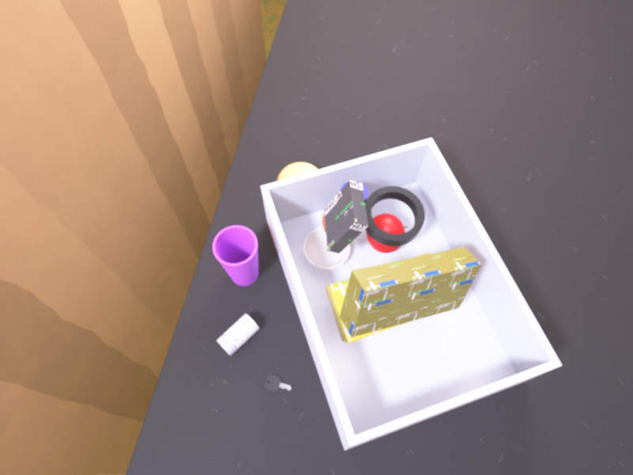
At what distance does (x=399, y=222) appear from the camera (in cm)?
77.5

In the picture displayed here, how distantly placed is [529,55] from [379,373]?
793 millimetres

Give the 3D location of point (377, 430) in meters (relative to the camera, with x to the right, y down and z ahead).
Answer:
(0.076, 0.240, 0.578)

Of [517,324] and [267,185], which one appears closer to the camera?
[517,324]

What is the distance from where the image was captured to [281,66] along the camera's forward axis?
40.34 inches

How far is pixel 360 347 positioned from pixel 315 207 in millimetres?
260

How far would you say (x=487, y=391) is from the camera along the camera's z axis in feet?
1.965

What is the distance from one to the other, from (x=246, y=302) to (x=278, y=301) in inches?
2.09

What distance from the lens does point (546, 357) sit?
62.8cm

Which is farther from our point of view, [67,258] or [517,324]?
[67,258]

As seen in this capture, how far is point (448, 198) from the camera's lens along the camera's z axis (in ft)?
2.528

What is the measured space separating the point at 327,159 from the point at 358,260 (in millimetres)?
224

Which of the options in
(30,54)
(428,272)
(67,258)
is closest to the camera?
(428,272)

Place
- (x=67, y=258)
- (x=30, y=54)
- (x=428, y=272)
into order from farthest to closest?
(x=67, y=258) → (x=30, y=54) → (x=428, y=272)

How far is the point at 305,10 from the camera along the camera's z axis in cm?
110.7

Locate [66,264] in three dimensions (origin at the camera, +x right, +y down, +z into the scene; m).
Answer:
(-0.456, 0.048, 0.845)

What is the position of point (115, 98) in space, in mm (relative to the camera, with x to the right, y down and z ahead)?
(-394, -272, 908)

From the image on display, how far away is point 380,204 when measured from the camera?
33.91 inches

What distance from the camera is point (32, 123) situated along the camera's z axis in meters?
0.701

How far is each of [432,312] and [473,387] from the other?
5.56 inches

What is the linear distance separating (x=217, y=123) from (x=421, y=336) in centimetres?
105.6

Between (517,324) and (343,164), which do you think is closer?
(517,324)

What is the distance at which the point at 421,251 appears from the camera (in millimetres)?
818
